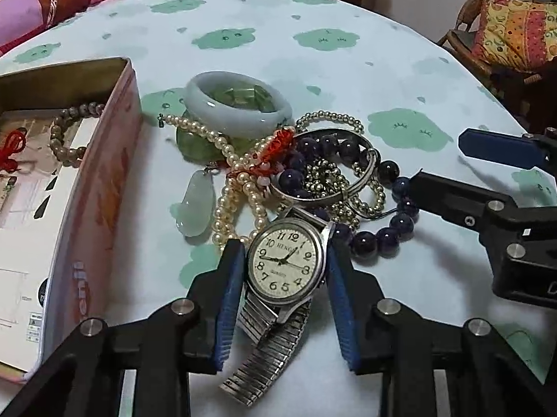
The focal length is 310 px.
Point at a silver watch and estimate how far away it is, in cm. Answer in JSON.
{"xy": [285, 264], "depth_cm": 11.5}
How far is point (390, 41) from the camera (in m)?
0.313
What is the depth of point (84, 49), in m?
0.268
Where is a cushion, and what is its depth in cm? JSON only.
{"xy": [525, 32], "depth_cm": 73.9}
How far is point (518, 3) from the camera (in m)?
0.795
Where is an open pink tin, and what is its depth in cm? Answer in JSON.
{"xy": [112, 173], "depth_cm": 14.8}
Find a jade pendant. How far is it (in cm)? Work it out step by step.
Location: (195, 203)
Endpoints: (183, 197), (213, 210)
Apparent span = √((213 - 183)² + (210 - 197)²) = 33 px
Physical span ≈ 1.7 cm
Depth = focal length × physical span / apparent span = 310 × 1.7 / 33 = 16.0 cm
